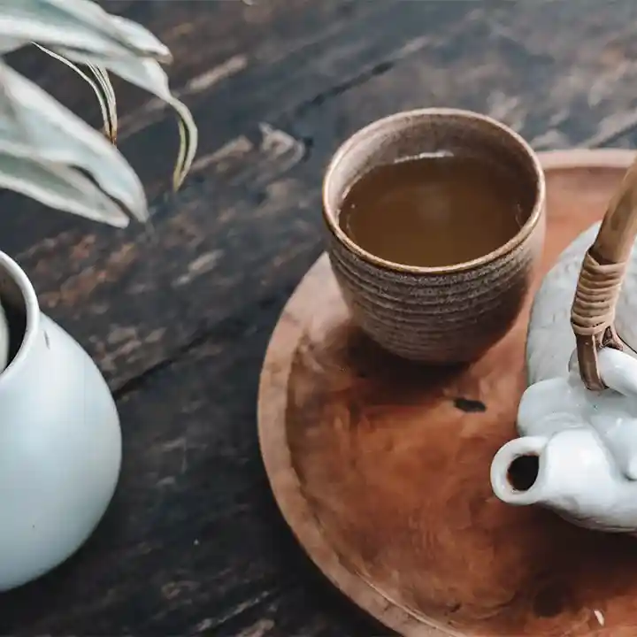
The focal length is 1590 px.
Please report the distance between the lens and the rim of cup located at x=442, y=268.
[A] 11 centimeters
[B] 56 centimeters
[C] 33 centimeters
[D] 19 centimeters
Answer:
B
Camera distance of the teapot spout located at x=594, y=477?
[A] 211 centimeters
[B] 103 centimeters
[C] 50 centimeters
Answer:
C
What distance separates the spot at pixel x=443, y=335 from the camera?
[A] 121 centimeters
[B] 59 centimeters
Answer:
B
How far is the brown glazed cup located at x=443, y=290 from where the picture was taken?
[A] 56 centimeters
[B] 121 centimeters
Answer:
A
How far do you reckon the rim of cup located at x=442, y=268 is from the spot at pixel x=115, y=353?
[A] 5 centimeters
[B] 17 centimeters
[C] 9 centimeters
Answer:
B
Please report the distance between the lens and the spot at pixel x=65, y=535.
[A] 57 centimeters
[B] 159 centimeters
[C] 80 centimeters
[D] 113 centimeters
Answer:
A
Give me the depth of the spot at pixel x=115, y=353.
[A] 66 centimeters
[B] 19 centimeters
[C] 36 centimeters
Answer:
A
What distance is the spot at pixel x=282, y=344 from the camera at?
[A] 132 centimeters
[B] 64 centimeters
Answer:
B
